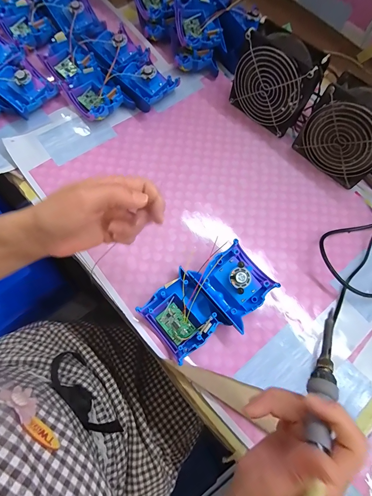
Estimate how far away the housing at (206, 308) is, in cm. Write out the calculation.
Edge pixels: (164, 343), (251, 261)
True size ≈ 15.2 cm
Apparent size = sqrt((251 - 164)^2 + (343 - 261)^2) = 120 px
Focal length ≈ 260 px
Depth = focal length * true size / apparent size = 260 * 15.2 / 120 = 32.9 cm
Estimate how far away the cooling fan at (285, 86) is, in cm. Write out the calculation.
Edge pixels: (295, 35), (247, 116)
True size ≈ 14.8 cm
Apparent size = sqrt((295 - 247)^2 + (116 - 35)^2) = 94 px
Depth = focal length * true size / apparent size = 260 * 14.8 / 94 = 40.9 cm
